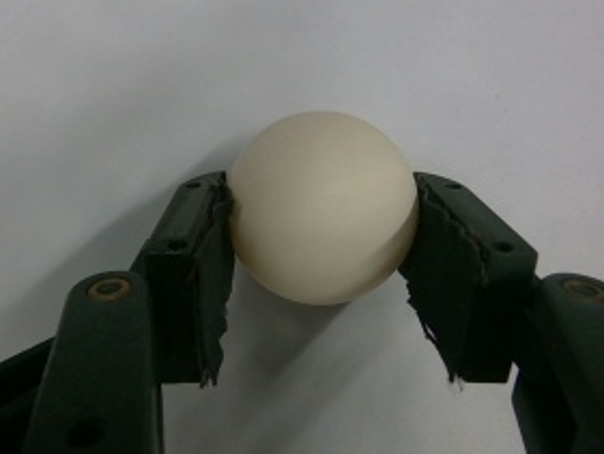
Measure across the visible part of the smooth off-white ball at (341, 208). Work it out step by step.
True span ≈ 3.3 cm
Edges: (235, 208), (415, 208)
Span in the image = 415 - 235 = 180 px
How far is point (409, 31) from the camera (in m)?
0.140
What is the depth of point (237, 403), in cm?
11.2
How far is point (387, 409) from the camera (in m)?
0.115
